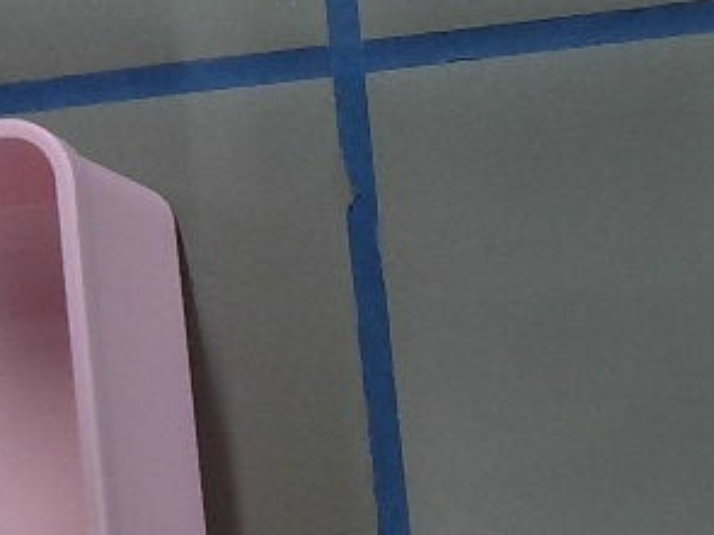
### How far back from the lens is the spot at pixel x=400, y=436?
~13.9 inches.

### How much distance separates the camera from the spot at pixel x=661, y=308?
~13.4 inches.

### how far away is the spot at pixel x=434, y=153 from the camera in this shot
~13.8 inches.

### How far away does the spot at pixel x=301, y=432 sit from the point where this was shot?
~14.0 inches.

### What depth does the camera see the spot at pixel x=538, y=168 at?
~13.6 inches.

### distance camera the spot at pixel x=165, y=170
~14.2 inches.

### What is the distance between the camera and the spot at pixel x=569, y=112?
~13.5 inches.

